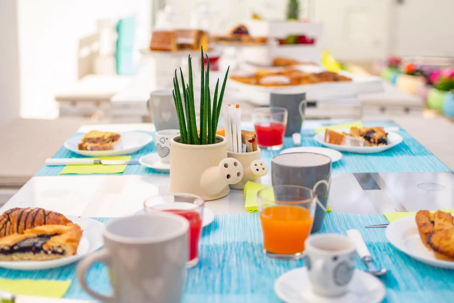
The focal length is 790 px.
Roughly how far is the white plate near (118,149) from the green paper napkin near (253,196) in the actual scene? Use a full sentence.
The distance separating the white plate near (118,149) and the green paper napkin near (253,196) is roughly 46.5 centimetres.
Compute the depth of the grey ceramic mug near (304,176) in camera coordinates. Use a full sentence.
The depth of the grey ceramic mug near (304,176) is 120.6 centimetres.
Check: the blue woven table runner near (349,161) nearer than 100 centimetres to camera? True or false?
False.
